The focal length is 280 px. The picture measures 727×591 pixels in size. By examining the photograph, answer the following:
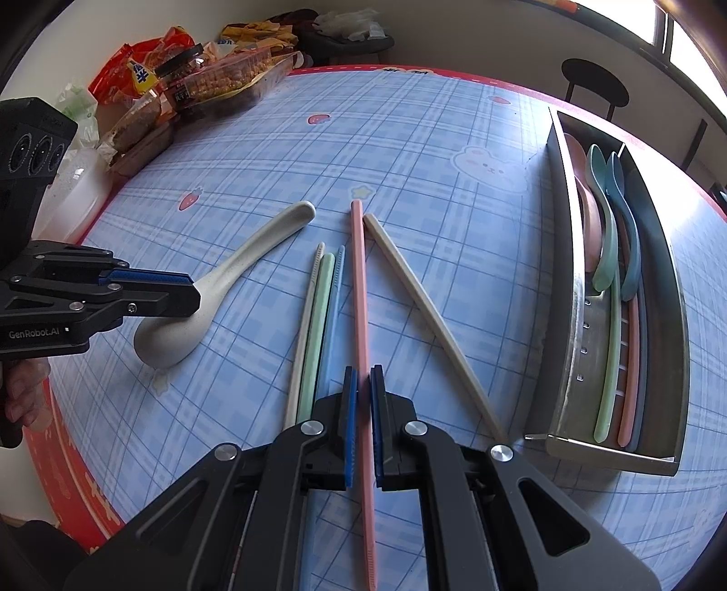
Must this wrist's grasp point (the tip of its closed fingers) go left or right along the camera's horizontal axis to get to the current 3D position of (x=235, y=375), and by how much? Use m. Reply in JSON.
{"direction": "left", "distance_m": 0.071}

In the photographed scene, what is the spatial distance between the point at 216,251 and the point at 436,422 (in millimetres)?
183

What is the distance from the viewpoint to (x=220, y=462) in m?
0.061

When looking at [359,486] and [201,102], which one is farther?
[201,102]

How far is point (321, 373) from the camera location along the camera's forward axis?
0.132 m

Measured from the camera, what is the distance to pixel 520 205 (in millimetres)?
168

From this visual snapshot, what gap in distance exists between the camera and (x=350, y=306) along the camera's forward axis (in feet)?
0.493

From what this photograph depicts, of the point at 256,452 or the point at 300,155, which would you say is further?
the point at 300,155

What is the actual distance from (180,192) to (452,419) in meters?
0.318

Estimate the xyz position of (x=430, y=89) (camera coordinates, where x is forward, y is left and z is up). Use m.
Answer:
(0.272, -0.087, 0.270)

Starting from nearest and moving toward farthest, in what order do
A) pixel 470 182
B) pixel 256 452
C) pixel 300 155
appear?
pixel 256 452
pixel 470 182
pixel 300 155

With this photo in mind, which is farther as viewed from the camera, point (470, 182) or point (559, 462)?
point (470, 182)

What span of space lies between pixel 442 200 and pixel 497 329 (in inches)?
3.79

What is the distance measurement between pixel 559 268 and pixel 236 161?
29.4 cm

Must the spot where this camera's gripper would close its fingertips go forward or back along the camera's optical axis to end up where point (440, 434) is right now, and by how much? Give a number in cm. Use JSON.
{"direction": "back", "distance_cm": 5.3}

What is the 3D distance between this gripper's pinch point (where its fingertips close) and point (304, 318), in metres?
0.045

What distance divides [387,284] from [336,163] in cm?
12.5

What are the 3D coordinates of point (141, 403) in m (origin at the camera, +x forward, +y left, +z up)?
(0.138, 0.151, -0.070)

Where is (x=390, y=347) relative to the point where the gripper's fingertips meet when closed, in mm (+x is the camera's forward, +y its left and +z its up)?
(8, -13, 14)

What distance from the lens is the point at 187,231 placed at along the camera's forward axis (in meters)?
0.204

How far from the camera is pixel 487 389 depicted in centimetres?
12.0

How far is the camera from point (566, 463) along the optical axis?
9.4cm

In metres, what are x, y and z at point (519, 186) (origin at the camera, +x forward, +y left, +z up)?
(0.177, -0.121, 0.089)

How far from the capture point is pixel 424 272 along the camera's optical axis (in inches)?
6.04

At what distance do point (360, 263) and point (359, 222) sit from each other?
0.102ft

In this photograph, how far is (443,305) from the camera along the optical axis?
143 mm

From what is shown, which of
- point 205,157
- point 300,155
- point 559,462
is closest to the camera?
point 559,462
